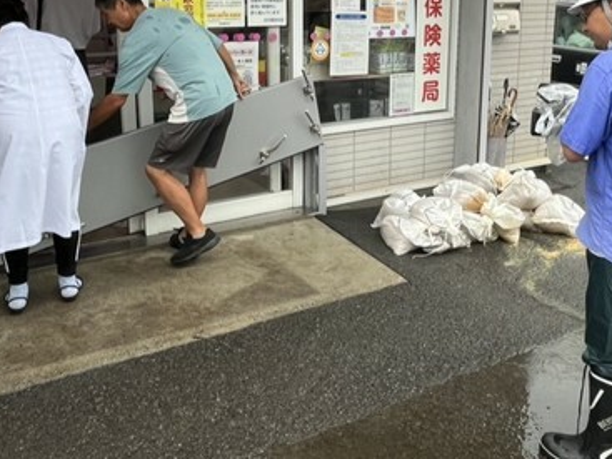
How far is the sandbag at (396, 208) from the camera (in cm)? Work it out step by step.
Edges: (374, 219), (421, 197)
Physical size ≈ 37.1 cm
Apparent size = √((421 - 374)² + (219 - 197)²) = 52 px
Focal length ≈ 740 px
Distance = focal length · physical size / apparent size = 740 · 37.1 / 52 = 528.0 cm
